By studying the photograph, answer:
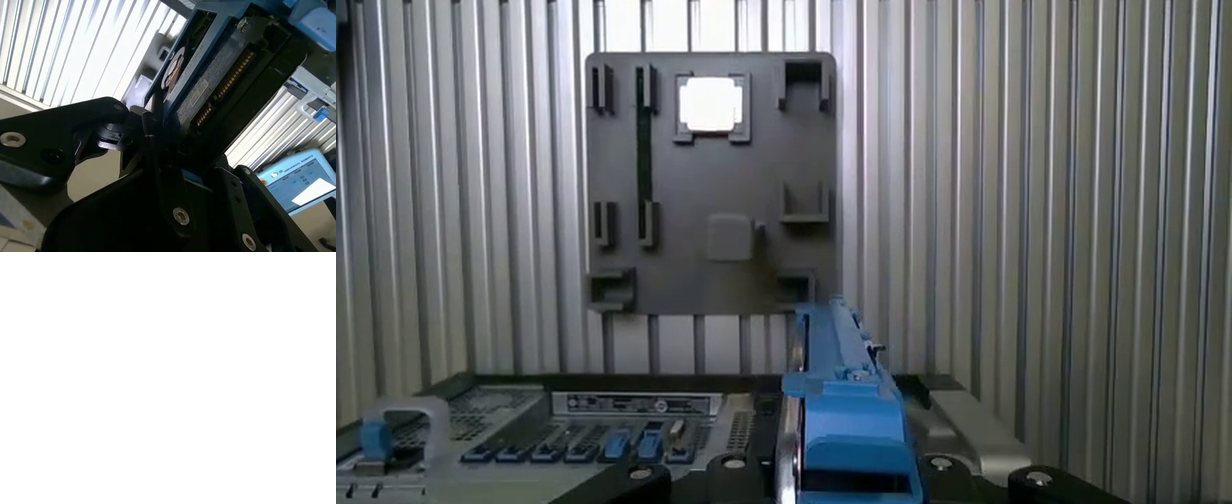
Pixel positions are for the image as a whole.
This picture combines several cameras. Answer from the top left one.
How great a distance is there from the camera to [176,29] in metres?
0.41

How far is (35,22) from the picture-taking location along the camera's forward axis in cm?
39.9

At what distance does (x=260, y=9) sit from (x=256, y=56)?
23mm

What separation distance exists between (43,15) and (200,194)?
0.46 meters

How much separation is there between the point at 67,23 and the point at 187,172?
1.398ft

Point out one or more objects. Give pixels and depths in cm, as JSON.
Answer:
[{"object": "disk", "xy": [210, 89], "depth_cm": 9.7}]

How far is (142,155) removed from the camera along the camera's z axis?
0.09m

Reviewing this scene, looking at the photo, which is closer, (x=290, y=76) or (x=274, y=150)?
(x=290, y=76)

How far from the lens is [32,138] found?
66 mm

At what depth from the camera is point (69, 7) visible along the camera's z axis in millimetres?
386

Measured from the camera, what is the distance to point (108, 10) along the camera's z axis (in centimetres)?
38.9

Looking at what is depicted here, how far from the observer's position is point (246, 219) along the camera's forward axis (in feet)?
0.25

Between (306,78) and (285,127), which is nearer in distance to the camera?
(306,78)

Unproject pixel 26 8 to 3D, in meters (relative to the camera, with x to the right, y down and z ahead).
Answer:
(-0.268, -0.224, 0.387)

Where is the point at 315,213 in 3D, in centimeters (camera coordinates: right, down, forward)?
(137.6, 80.7, 192.5)

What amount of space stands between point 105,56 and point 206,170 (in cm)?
40.0

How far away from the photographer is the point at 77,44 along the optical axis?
420 millimetres

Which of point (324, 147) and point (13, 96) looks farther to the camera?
point (324, 147)
